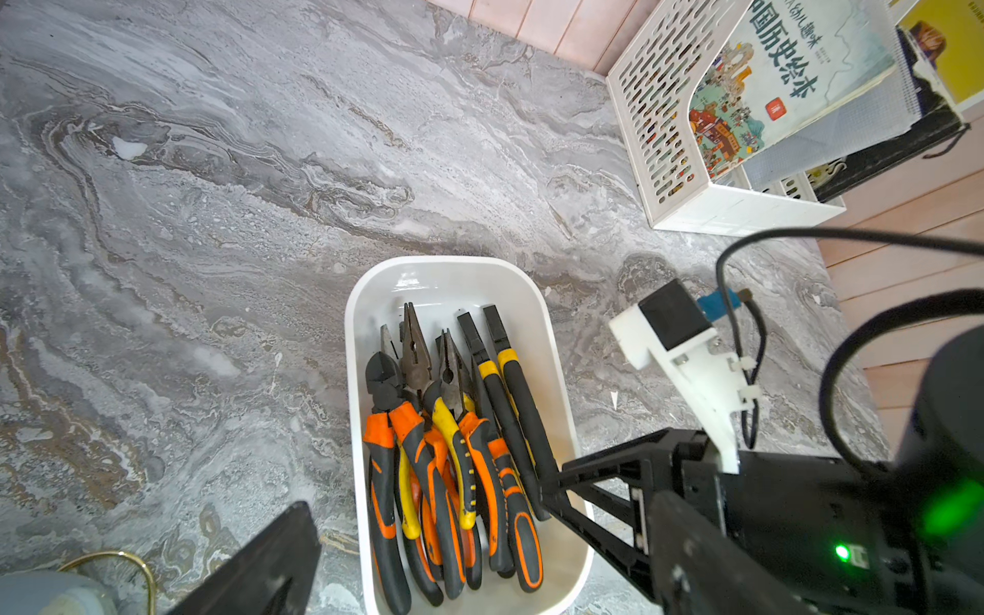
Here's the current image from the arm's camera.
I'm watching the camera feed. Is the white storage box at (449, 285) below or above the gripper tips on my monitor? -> above
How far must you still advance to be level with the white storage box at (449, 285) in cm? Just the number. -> 22.7
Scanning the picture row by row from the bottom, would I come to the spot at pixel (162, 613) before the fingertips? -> yes
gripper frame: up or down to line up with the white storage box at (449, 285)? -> down
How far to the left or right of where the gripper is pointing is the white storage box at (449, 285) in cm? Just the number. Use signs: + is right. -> -3.1
